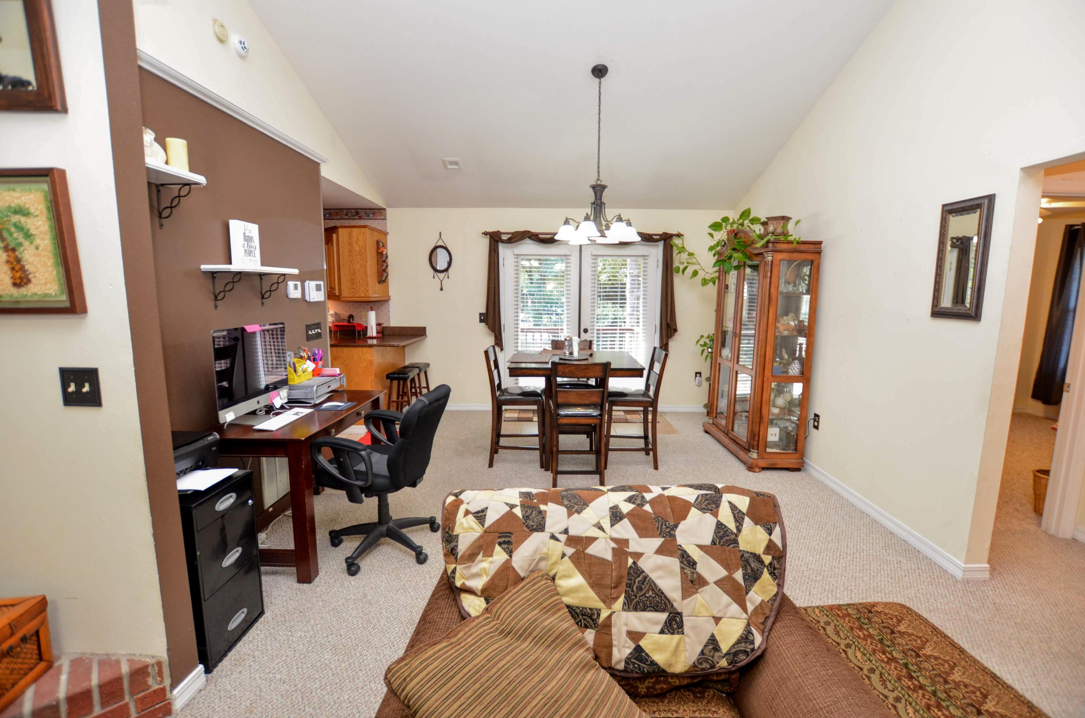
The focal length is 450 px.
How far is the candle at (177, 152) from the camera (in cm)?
195.0
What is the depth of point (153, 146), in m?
1.757
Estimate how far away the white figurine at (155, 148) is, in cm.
181.7
